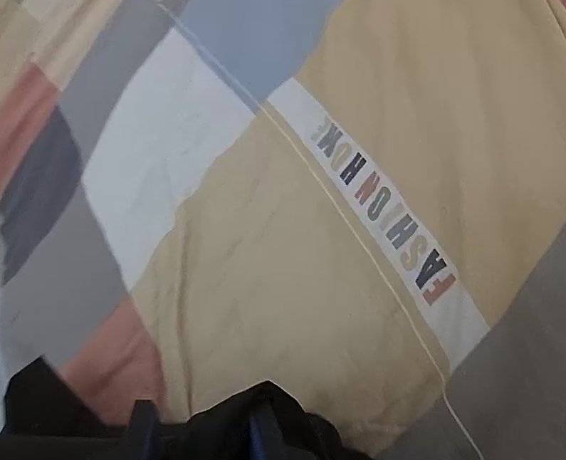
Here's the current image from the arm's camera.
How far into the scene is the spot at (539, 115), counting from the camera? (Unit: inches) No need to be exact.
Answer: 8 inches
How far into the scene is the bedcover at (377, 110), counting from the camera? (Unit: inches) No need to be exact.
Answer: 11 inches
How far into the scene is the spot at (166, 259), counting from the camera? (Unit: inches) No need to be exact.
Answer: 13 inches
